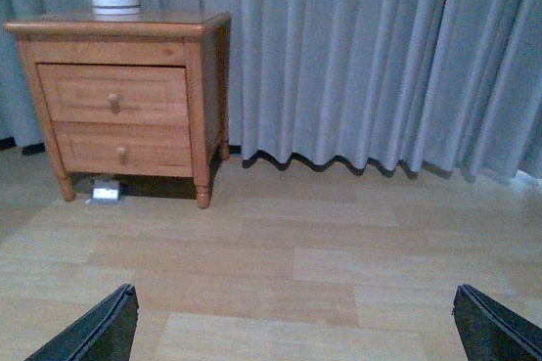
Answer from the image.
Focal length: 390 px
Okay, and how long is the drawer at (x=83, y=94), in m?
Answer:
Estimated 0.364 meters.
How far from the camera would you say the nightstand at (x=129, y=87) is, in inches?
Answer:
37.6 inches, roughly.
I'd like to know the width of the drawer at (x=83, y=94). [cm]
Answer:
Somewhere near 14.2 centimeters.
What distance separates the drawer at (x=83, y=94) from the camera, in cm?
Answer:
Around 97.2 centimeters.
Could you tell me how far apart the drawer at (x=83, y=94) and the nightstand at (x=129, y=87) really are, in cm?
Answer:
The distance is about 12.4 centimeters.
